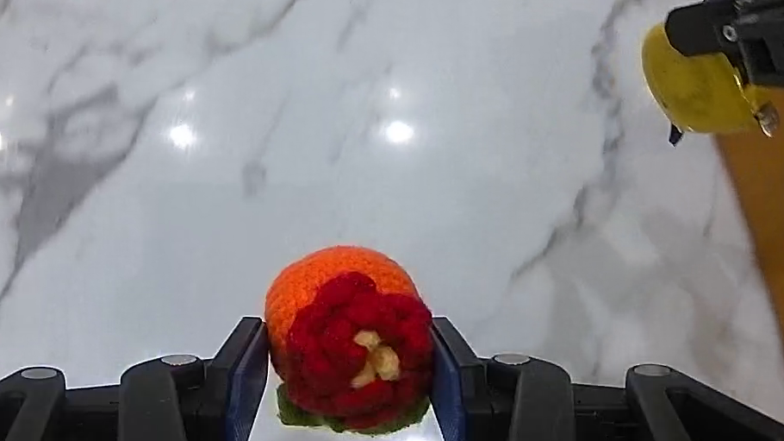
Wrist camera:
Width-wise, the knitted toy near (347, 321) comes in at 2.9 centimetres.
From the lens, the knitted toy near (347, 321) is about 11.1 centimetres away.
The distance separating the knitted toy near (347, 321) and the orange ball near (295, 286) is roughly 1.4 centimetres.
